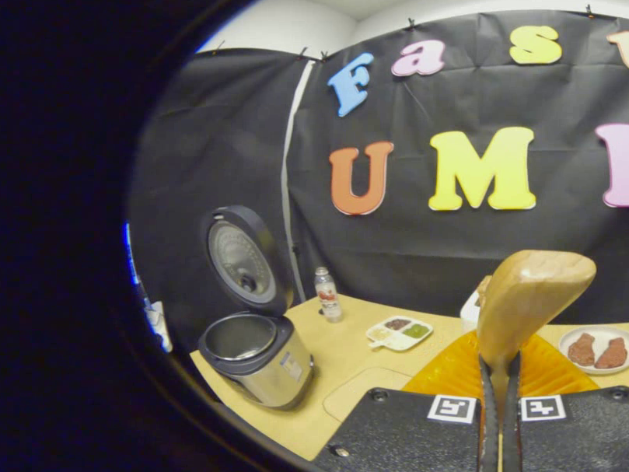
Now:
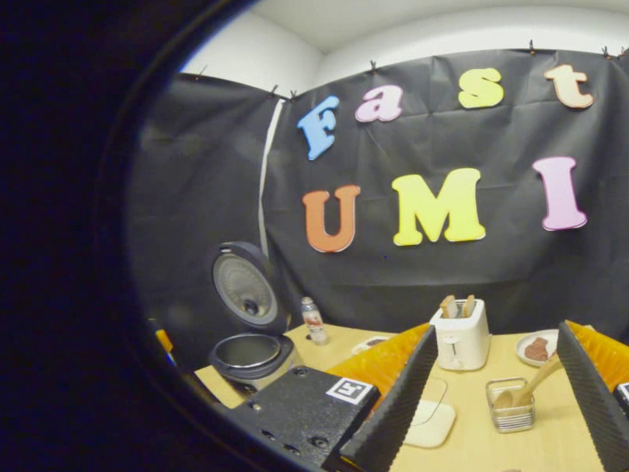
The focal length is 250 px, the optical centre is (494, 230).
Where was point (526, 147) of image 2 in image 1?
[588, 110]
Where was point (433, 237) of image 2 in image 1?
[475, 203]
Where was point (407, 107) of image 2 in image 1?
[450, 61]
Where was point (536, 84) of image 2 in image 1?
[597, 47]
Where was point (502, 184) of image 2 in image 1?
[559, 148]
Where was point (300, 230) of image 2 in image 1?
[324, 191]
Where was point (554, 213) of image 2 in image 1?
[618, 187]
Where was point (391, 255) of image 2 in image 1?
[425, 221]
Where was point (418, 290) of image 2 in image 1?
[454, 263]
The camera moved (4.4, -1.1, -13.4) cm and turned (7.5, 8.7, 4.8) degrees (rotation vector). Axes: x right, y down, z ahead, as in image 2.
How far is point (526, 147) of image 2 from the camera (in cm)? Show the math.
Same point in image 1: (588, 110)
Lens distortion: too large to triangulate
Estimated depth ≈ 95.4 cm
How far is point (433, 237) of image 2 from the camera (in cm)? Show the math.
Same point in image 1: (475, 203)
Lens distortion: small
With the camera's turn undone = (475, 203) rotated by (-7.5, -8.7, -4.8) degrees = (435, 239)
Disparity in x = 435 - 433 = 2 px, too small to triangulate
Estimated depth ≈ 93.7 cm
